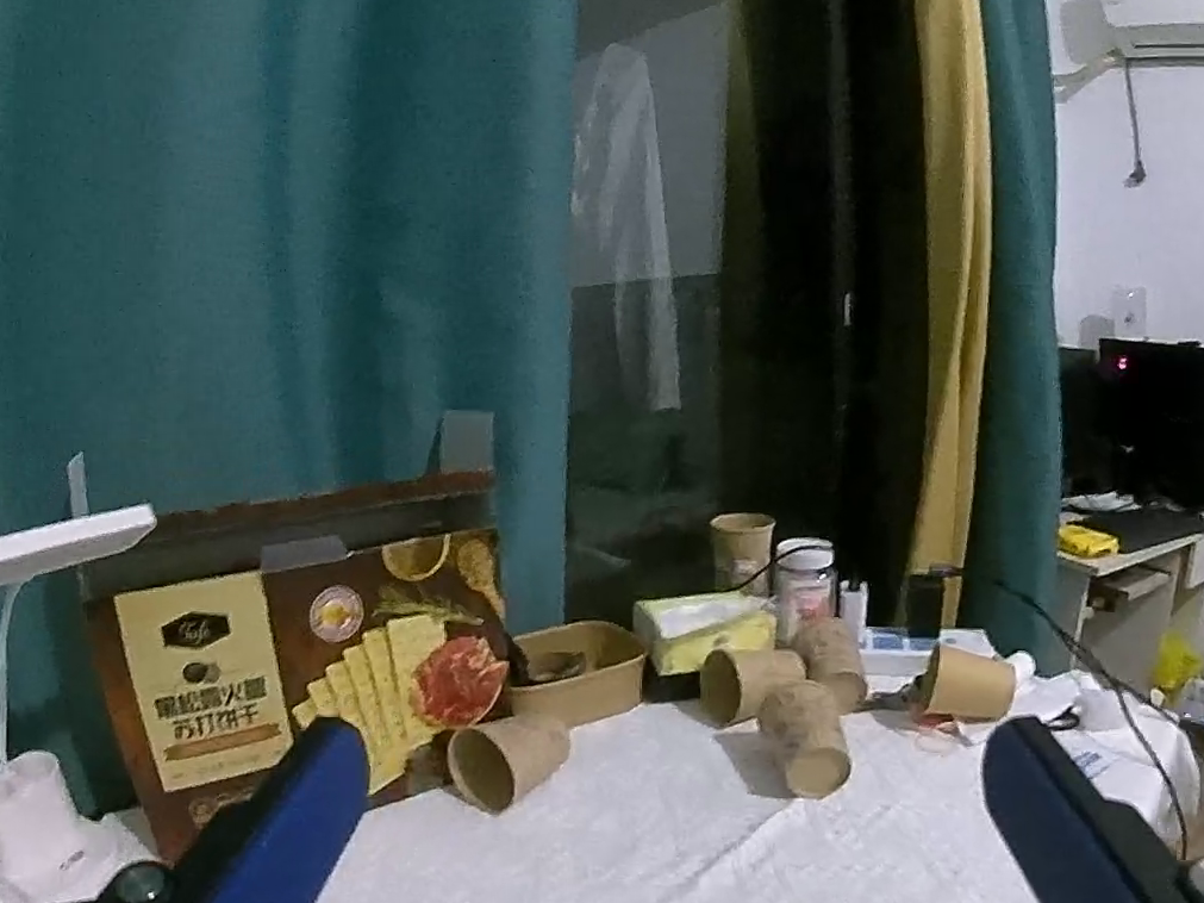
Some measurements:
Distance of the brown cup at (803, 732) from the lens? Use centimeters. 56.1 cm.
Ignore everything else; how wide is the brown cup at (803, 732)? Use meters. 0.059 m.
